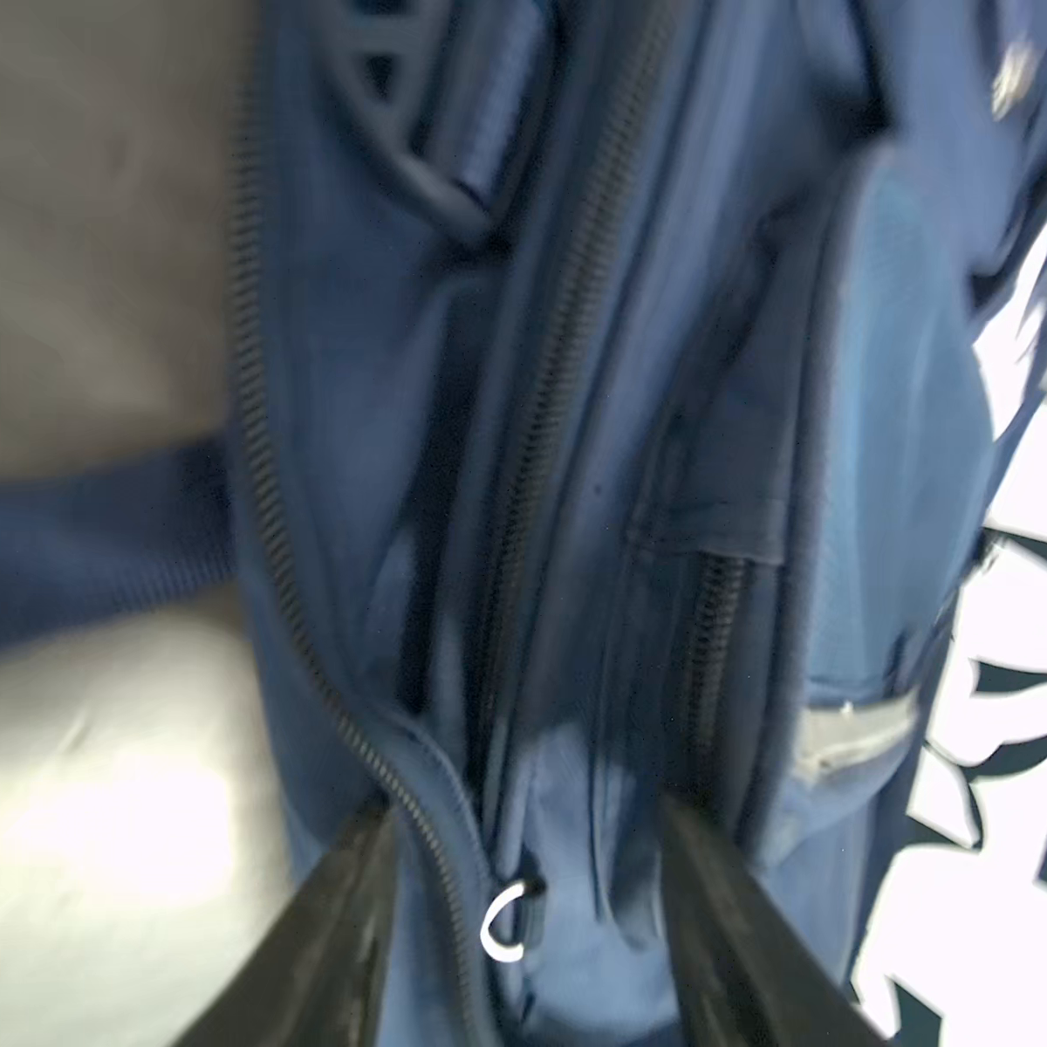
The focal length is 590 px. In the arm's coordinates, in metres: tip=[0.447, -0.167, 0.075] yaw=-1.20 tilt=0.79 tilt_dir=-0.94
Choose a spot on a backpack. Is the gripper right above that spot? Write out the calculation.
Backpack: pixel (628, 252)
Going straight down, the gripper lands at: (500, 823)
Gap right in the picture: about 0.018 m
Gap up in the picture: about 0.084 m
Picture right, in the arm's axes = (cos(yaw), sin(yaw)) = (cos(-1.20), sin(-1.20)) = (0.362, -0.932)
Picture up, in the arm's axes = (-sin(yaw), cos(yaw)) = (0.932, 0.362)
Move = gap right * picture right + gap up * picture up = 0.018 * (0.362, -0.932) + 0.084 * (0.932, 0.362) = (0.085, 0.014) m
New position = tip + move = (0.447, -0.167) + (0.085, 0.014) = (0.532, -0.153) m
Length of the move = sqrt(0.085^2 + 0.014^2) = 0.086 m
Lined up (within 0.02 m)? 0.086 >= 0.02, so no
